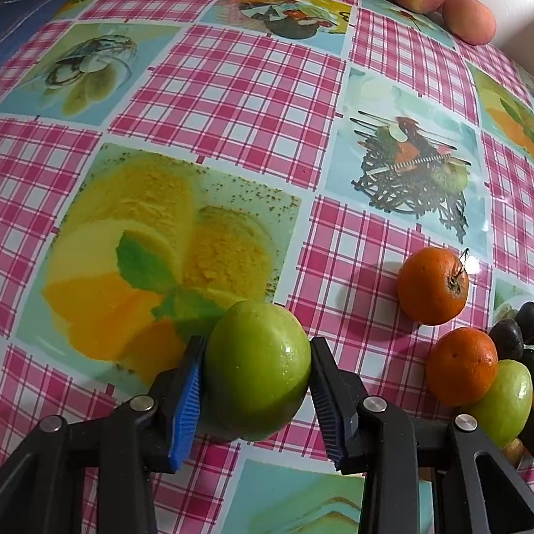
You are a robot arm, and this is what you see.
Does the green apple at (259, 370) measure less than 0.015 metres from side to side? No
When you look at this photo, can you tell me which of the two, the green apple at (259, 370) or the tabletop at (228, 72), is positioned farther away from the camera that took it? tabletop
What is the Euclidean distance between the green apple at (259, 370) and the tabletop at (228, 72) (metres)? 0.175
